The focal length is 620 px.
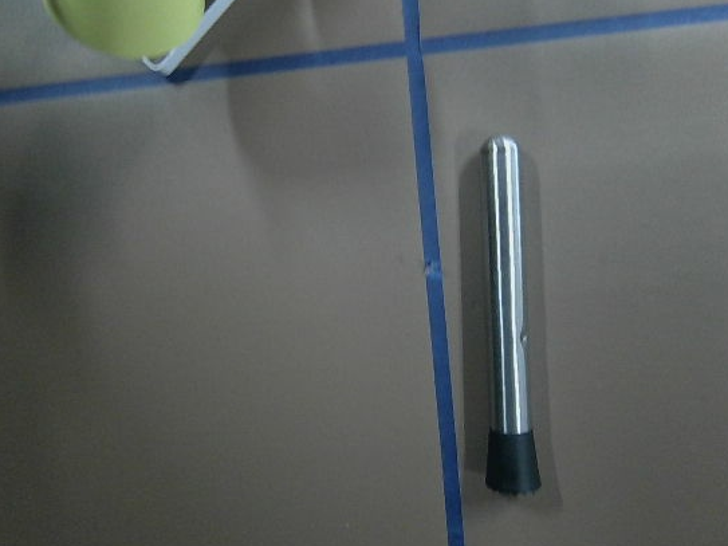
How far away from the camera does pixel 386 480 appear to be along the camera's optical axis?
0.39 metres

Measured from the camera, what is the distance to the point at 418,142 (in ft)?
1.24

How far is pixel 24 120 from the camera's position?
0.39 meters

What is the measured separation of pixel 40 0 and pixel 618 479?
464mm

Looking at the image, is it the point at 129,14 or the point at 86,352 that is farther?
the point at 86,352

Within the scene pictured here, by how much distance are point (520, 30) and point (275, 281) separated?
8.27 inches

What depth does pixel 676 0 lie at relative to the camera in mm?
363

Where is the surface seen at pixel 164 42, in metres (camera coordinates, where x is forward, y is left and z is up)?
(0.298, 0.095, 0.110)

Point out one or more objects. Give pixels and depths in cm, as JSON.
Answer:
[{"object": "steel muddler", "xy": [511, 315], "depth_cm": 35.9}]

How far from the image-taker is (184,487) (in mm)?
397

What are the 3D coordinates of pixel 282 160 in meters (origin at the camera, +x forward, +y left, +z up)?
(0.384, 0.050, 0.069)

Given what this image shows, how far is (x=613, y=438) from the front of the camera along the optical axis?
37.7 centimetres

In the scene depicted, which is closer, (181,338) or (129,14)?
(129,14)

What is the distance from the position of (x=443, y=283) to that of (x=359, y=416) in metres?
0.10

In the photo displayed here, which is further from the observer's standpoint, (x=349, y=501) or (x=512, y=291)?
(x=349, y=501)

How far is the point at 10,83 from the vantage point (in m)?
0.39

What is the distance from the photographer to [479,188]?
37.6 centimetres

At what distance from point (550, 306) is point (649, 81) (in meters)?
0.14
